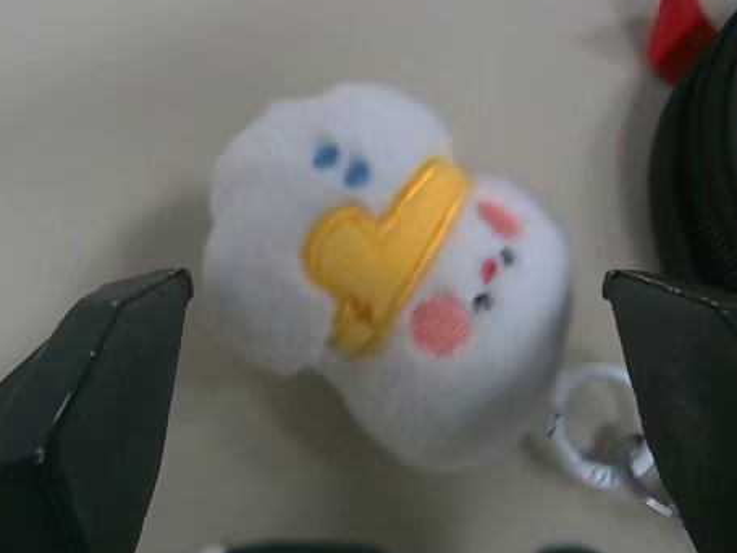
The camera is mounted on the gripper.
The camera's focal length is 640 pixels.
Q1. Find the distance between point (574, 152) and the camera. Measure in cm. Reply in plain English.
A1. Somewhere near 16.0 centimetres.

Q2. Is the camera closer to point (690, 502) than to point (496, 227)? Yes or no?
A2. Yes.

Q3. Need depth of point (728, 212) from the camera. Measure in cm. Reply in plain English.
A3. Roughly 13.4 centimetres from the viewpoint.

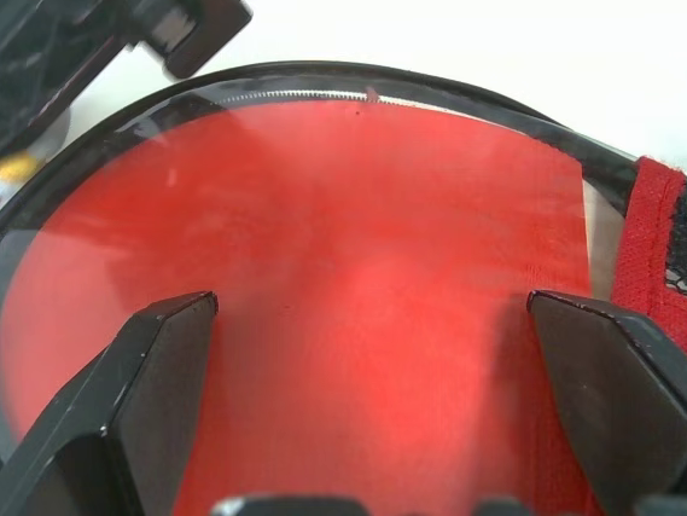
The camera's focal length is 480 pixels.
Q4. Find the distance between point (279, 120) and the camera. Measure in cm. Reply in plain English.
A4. Somewhere near 14.3 centimetres.

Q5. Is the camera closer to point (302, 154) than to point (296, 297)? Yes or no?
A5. No.

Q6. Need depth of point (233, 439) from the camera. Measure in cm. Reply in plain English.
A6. Roughly 9.0 centimetres from the viewpoint.

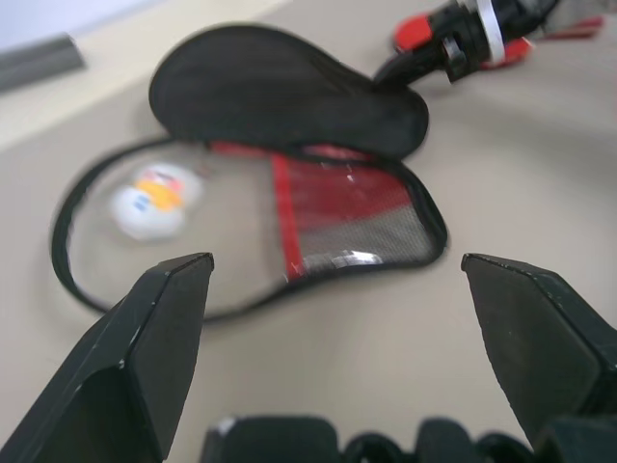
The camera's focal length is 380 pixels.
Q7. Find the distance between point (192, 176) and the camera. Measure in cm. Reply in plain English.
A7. Somewhere near 30.0 centimetres.

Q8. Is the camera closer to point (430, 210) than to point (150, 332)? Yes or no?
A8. No.

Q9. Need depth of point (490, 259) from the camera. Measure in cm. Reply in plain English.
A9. Roughly 9.3 centimetres from the viewpoint.

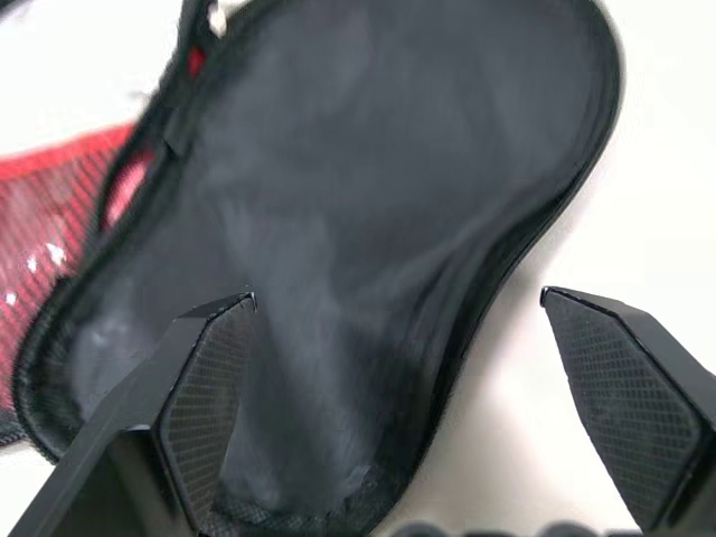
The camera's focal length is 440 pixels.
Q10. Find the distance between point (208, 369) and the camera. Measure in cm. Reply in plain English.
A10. Somewhere near 7.3 centimetres.

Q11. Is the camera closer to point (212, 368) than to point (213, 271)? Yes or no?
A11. Yes.

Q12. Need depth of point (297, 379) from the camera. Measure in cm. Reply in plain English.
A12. Roughly 14.4 centimetres from the viewpoint.

